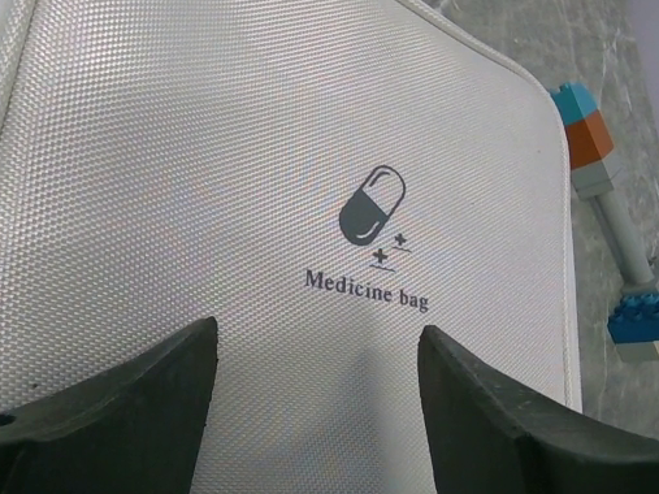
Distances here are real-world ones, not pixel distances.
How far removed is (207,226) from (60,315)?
46 millimetres

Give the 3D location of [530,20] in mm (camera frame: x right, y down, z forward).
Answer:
(186, -209, 475)

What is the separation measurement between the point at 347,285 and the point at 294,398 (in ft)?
0.138

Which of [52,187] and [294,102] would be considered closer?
[52,187]

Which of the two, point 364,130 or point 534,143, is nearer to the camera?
point 364,130

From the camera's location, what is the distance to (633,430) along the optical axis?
0.434 m

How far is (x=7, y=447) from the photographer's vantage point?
0.057 meters

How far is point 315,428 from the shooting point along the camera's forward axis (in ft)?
0.508

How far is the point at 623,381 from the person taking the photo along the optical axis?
1.442ft

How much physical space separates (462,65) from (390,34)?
0.044 m

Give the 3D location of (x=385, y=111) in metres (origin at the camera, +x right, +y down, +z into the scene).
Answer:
(0.022, -0.053, 0.202)

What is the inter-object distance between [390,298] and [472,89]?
11.8 cm

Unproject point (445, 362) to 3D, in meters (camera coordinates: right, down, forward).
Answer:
(0.026, 0.025, 0.111)

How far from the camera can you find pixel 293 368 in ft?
0.509

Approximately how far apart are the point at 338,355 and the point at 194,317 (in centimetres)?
4.9

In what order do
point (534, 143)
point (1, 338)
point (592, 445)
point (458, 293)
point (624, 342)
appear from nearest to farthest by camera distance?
point (592, 445), point (1, 338), point (458, 293), point (534, 143), point (624, 342)

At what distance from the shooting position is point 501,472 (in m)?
0.073

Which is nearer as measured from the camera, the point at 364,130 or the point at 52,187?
the point at 52,187

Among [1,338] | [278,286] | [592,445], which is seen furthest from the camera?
[278,286]

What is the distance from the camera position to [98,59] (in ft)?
0.463

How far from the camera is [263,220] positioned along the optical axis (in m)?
0.160

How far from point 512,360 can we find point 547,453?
6.46 inches

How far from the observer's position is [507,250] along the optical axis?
226mm
